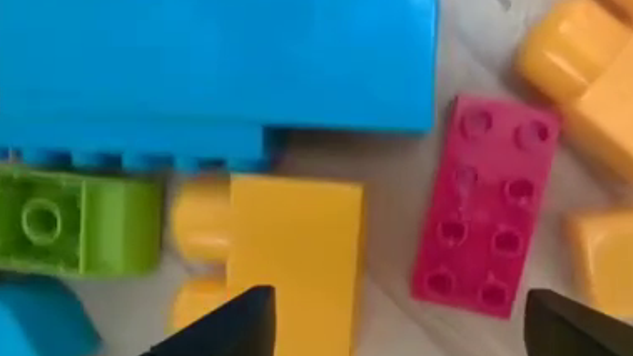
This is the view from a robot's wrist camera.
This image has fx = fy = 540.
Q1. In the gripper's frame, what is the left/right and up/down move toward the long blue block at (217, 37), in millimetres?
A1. The in-plane displacement from the gripper axis to the long blue block at (217, 37) amounts to 48 mm to the left and 49 mm up.

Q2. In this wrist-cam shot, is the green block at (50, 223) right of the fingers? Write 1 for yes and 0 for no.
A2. 0

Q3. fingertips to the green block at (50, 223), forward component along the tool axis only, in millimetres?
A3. In the gripper's forward direction, the gap from the tips to the green block at (50, 223) measures 69 mm.

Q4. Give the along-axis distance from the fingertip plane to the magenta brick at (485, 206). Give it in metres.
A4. In the pointing direction, the distance still to close between the jaws and the magenta brick at (485, 206) is 0.06 m.

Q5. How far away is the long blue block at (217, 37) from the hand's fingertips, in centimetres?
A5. The long blue block at (217, 37) lies roughly 9 cm from the fingertips.

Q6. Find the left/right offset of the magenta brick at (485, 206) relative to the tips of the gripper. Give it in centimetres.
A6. Compared with the fingertips, the magenta brick at (485, 206) sits off to the side by 3 cm to the right.

